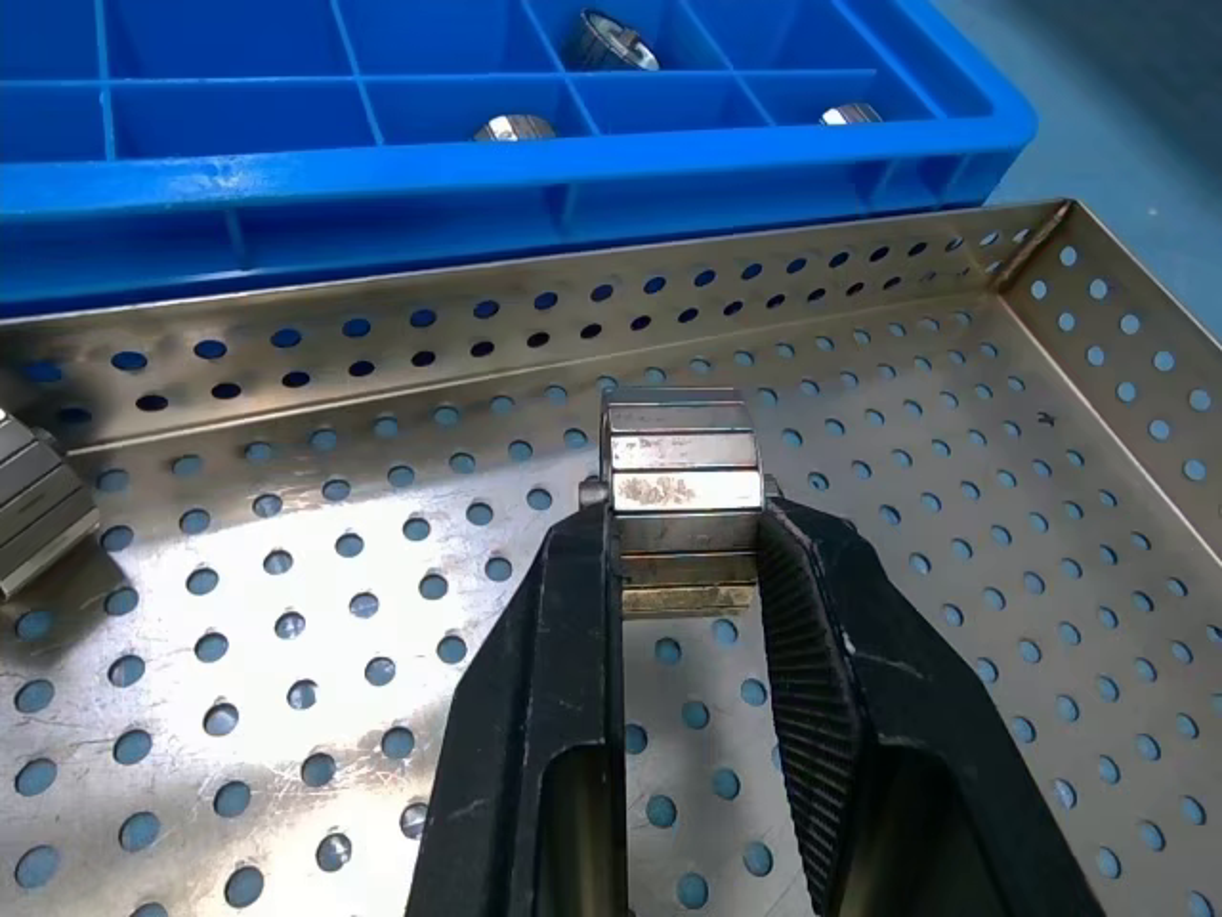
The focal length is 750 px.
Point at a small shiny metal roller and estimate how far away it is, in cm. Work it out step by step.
Location: (537, 125)
Edges: (482, 127), (550, 127)
Span in pixels = 550 - 482 = 68 px
Physical span: about 1.8 cm
Distance from the camera = focal length * physical span / span in pixels = 750 * 1.8 / 68 = 19.9 cm
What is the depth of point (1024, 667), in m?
0.179
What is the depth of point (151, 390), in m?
0.154
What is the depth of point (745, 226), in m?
0.193
